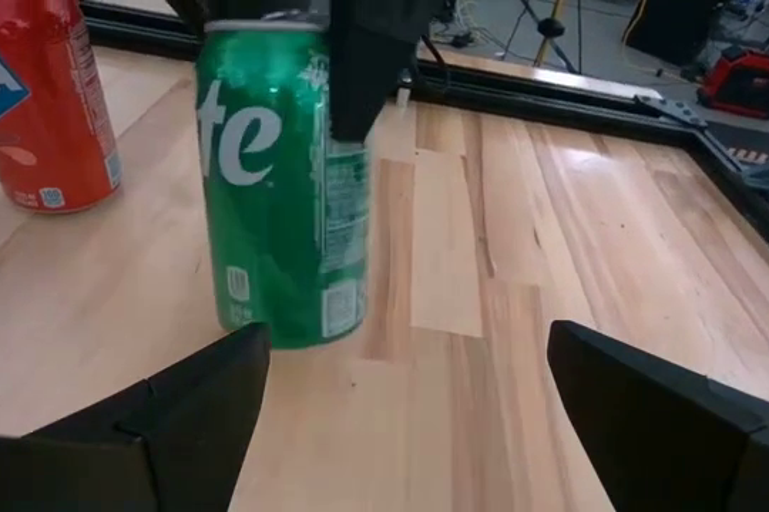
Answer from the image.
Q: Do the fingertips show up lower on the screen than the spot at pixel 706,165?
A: yes
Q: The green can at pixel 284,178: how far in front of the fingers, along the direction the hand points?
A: 5.3 centimetres
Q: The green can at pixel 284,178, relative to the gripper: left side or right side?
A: left
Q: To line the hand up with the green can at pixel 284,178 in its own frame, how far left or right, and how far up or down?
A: 3.9 centimetres left, 2.8 centimetres up
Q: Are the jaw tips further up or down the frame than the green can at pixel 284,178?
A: down
